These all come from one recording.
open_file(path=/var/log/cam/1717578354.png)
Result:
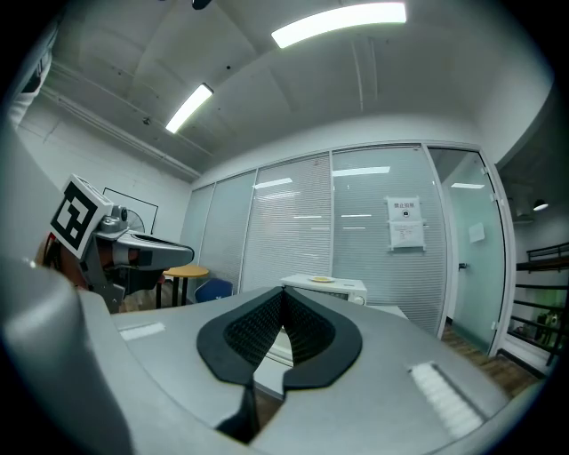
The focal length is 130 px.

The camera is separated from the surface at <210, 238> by 206 centimetres.
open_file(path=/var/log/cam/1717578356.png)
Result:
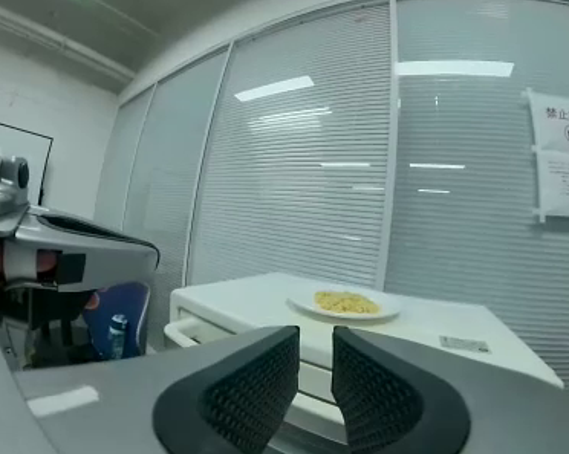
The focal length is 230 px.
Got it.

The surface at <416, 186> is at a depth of 71 centimetres.
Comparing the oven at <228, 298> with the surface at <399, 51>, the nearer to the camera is the oven at <228, 298>.
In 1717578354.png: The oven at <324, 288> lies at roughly 54 centimetres from the camera.
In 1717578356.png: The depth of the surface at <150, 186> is 166 centimetres.
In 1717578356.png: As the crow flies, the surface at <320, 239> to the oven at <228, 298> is 64 centimetres.
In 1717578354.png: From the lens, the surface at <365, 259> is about 103 centimetres away.
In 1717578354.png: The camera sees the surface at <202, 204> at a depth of 249 centimetres.
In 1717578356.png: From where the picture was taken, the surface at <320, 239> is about 89 centimetres away.
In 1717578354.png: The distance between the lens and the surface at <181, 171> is 270 centimetres.
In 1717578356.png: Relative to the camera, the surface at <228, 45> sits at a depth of 136 centimetres.
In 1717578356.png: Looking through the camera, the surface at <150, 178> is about 168 centimetres away.
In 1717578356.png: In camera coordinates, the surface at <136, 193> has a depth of 179 centimetres.
